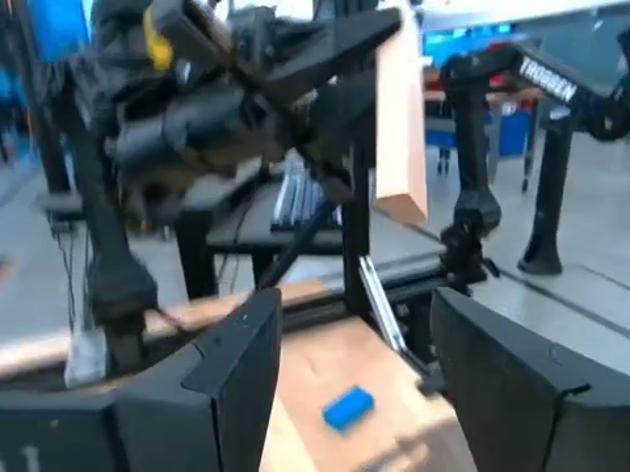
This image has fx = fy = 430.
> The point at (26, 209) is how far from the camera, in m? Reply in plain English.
The distance from the camera to the point at (26, 209) is 4.41 m.
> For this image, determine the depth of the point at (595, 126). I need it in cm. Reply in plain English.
Measured from the camera, the point at (595, 126) is 53 cm away.
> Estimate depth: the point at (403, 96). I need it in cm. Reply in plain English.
In this image, the depth of the point at (403, 96) is roughly 20 cm.
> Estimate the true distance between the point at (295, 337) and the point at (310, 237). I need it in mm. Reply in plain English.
The direct distance between the point at (295, 337) and the point at (310, 237) works out to 162 mm.
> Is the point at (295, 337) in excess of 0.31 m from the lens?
yes
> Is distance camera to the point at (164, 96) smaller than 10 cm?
no
